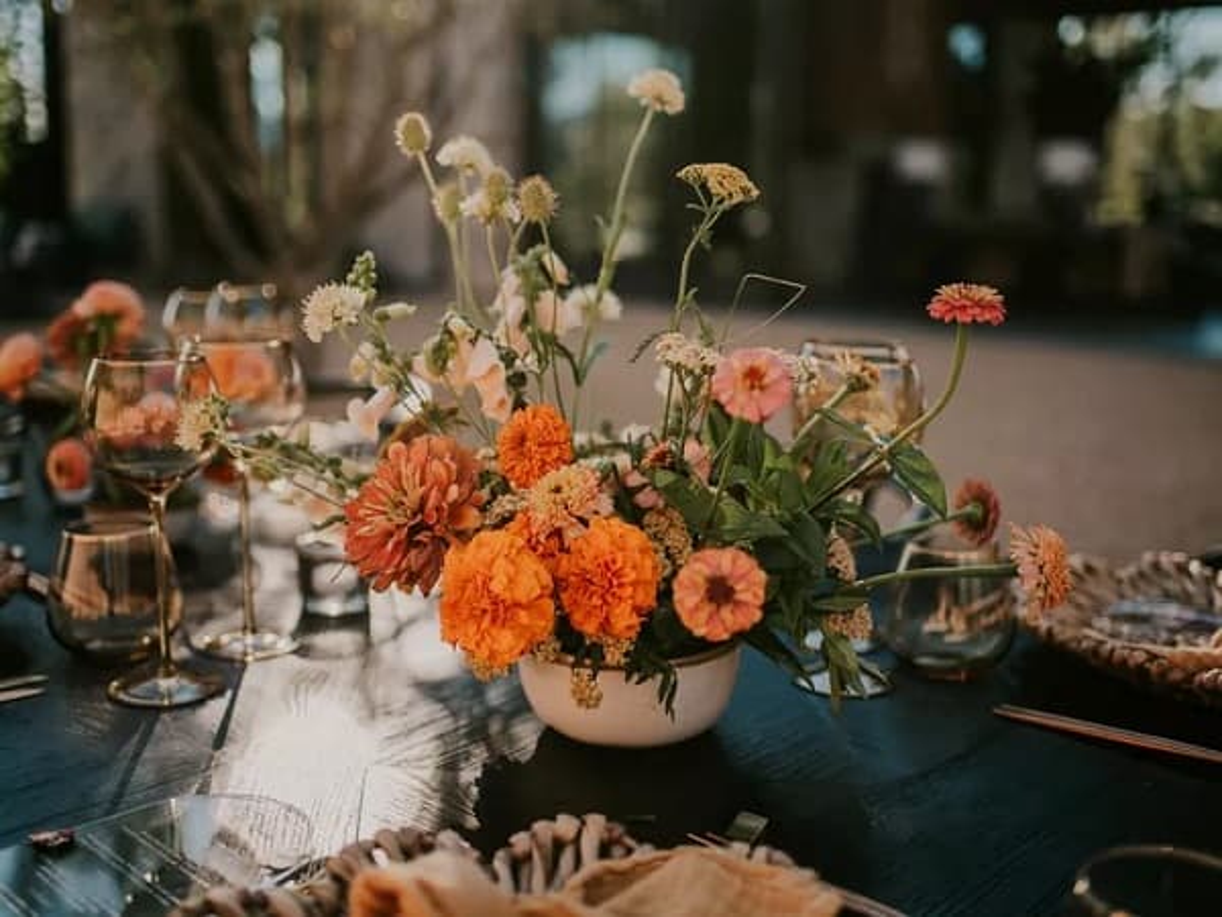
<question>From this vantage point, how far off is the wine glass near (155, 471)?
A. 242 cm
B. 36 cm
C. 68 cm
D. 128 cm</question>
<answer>D.</answer>
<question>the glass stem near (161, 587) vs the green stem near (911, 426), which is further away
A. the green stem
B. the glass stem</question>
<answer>B.</answer>
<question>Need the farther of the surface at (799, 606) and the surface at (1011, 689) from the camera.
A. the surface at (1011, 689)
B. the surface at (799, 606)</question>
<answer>A.</answer>
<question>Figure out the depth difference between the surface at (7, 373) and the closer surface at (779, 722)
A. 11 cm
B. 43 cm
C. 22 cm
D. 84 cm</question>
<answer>B.</answer>
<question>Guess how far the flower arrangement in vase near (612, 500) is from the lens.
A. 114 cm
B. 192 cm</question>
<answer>A.</answer>
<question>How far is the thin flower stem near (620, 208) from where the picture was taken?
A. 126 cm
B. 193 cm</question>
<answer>A.</answer>
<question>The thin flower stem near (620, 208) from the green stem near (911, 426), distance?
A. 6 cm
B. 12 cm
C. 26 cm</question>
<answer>C.</answer>
